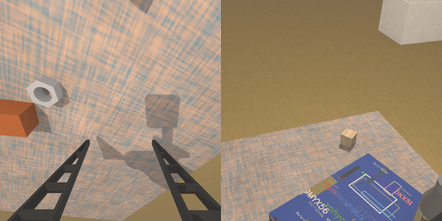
- What's the range from the camera to the block at (4, 117) (cm)? Leave out the unit.
= 12.1
- Quick check: how far is the nut at (41, 95) from point (78, 96) (cm)? Leave out the unit.
= 3.8
- Can you tell how far the nut at (41, 95) is from the camera (cm)? Leave out the unit.
= 12.7
- Is point (175, 103) farther from the camera than point (88, 176)? Return a boolean.
= false
- Which is closer to the camera if you compare point (98, 93) and point (212, 180)?
= point (98, 93)
- does point (82, 93) exceed 6 centimeters in distance from the camera
Return a boolean.
= true
- Find out if point (78, 96) is farther than 30 centimeters from the camera
Return a boolean.
= false
